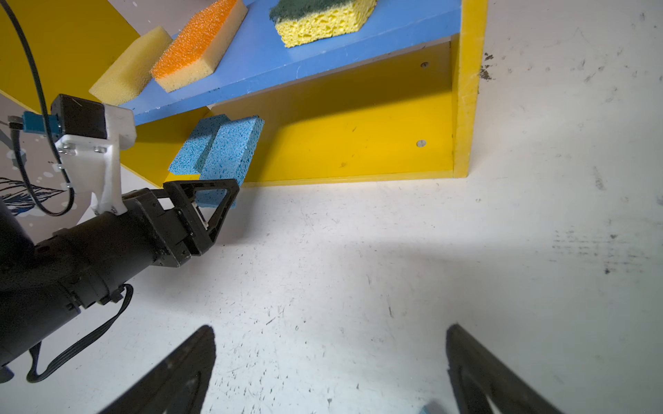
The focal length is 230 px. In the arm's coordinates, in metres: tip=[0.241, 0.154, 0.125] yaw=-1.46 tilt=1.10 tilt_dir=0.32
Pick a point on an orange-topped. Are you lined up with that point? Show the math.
Orange-topped: pixel (190, 61)
Going straight down, the gripper lands at: (386, 356)
Gap right in the picture: about -0.122 m
Gap up in the picture: about 0.211 m
Picture right, in the arm's axes = (cos(yaw), sin(yaw)) = (cos(-1.46), sin(-1.46)) = (0.111, -0.994)
Picture up, in the arm's axes = (-sin(yaw), cos(yaw)) = (0.994, 0.111)
Move = gap right * picture right + gap up * picture up = -0.122 * (0.111, -0.994) + 0.211 * (0.994, 0.111) = (0.196, 0.145) m
Goal = tip + move = (0.241, 0.154) + (0.196, 0.145) = (0.437, 0.299) m
Length of the move = sqrt(0.196^2 + 0.145^2) = 0.244 m
Lined up (within 0.02 m)? 0.244 >= 0.02, so no
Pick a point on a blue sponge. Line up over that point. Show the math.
Blue sponge: pixel (190, 160)
Going straight down, the gripper lands at: (386, 356)
Gap right in the picture: about -0.301 m
Gap up in the picture: about 0.276 m
Picture right, in the arm's axes = (cos(yaw), sin(yaw)) = (cos(-1.46), sin(-1.46)) = (0.111, -0.994)
Picture up, in the arm's axes = (-sin(yaw), cos(yaw)) = (0.994, 0.111)
Move = gap right * picture right + gap up * picture up = -0.301 * (0.111, -0.994) + 0.276 * (0.994, 0.111) = (0.241, 0.330) m
Goal = tip + move = (0.241, 0.154) + (0.241, 0.330) = (0.482, 0.484) m
Length of the move = sqrt(0.241^2 + 0.330^2) = 0.409 m
Lined up to begin with (within 0.02 m)? 0.409 >= 0.02, so no
